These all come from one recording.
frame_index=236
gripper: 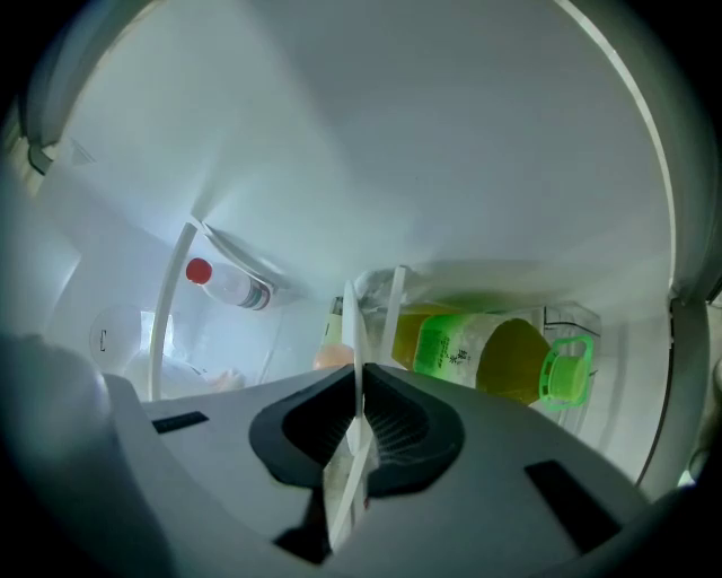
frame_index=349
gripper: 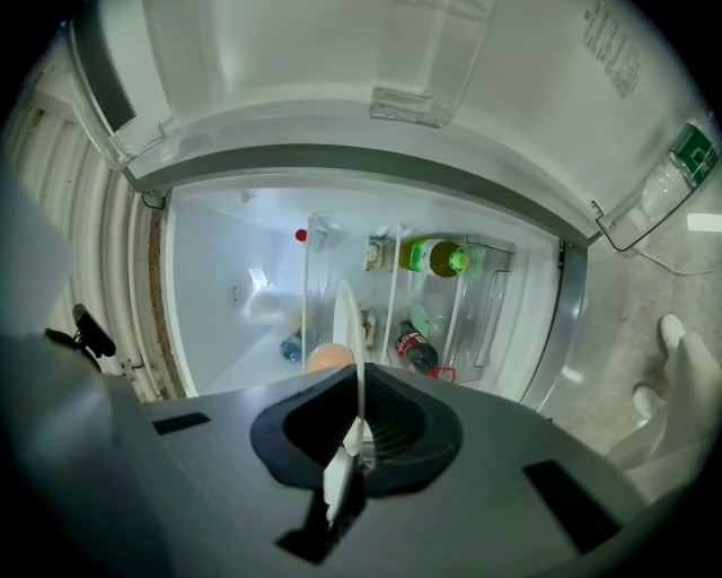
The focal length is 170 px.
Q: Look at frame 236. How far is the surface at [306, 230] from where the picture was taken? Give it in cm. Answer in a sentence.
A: The distance between the lens and the surface at [306, 230] is 11.6 cm.
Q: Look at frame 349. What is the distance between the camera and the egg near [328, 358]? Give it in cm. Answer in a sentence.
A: Along the camera's viewing axis, the egg near [328, 358] is 12.9 cm out.
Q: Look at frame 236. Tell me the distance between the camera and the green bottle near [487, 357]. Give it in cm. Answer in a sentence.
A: The distance from the camera to the green bottle near [487, 357] comes out to 11.0 cm.
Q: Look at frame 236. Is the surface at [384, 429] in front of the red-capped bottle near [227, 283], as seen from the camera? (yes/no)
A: Yes
